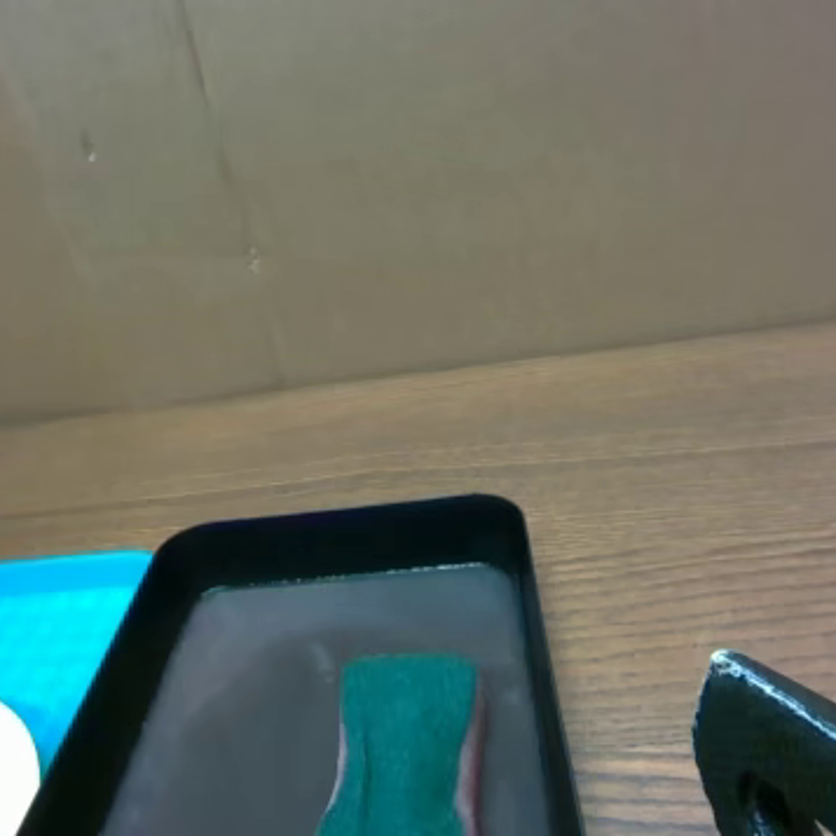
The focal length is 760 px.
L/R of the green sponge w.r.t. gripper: right
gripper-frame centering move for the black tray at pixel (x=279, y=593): 2.7cm left, 18.4cm down
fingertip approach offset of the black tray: 25.5cm
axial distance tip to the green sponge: 14.5cm
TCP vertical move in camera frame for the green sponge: down
